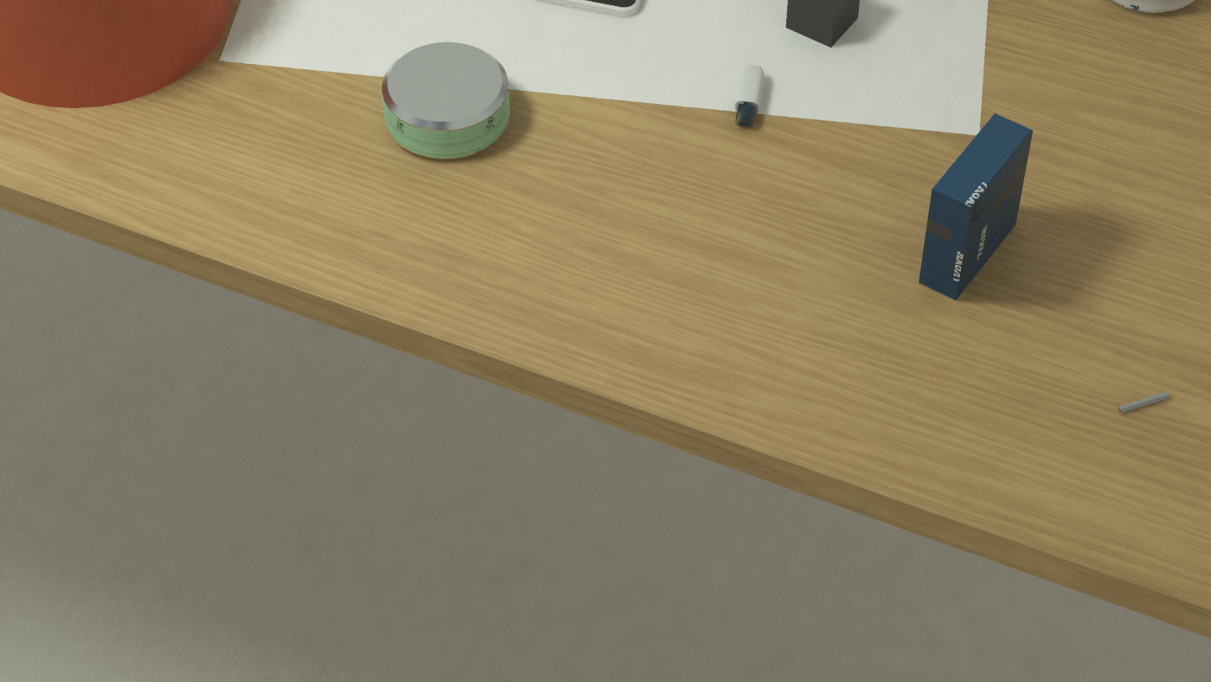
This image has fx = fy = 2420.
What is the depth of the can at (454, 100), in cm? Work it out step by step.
Real size ≈ 8.3 cm
Endpoints: (383, 104), (509, 97)
Apparent size = √((509 - 383)² + (104 - 97)²) = 126 px
Depth = focal length · real size / apparent size = 2420 · 8.3 / 126 = 159.4 cm
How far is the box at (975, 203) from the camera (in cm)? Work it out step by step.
Real size ≈ 11.4 cm
Endpoints: (919, 275), (1032, 132)
Apparent size = √((1032 - 919)² + (275 - 132)²) = 182 px
Depth = focal length · real size / apparent size = 2420 · 11.4 / 182 = 151.6 cm
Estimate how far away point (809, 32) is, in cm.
169.6
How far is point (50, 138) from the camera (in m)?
1.639
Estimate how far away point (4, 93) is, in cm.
166.7
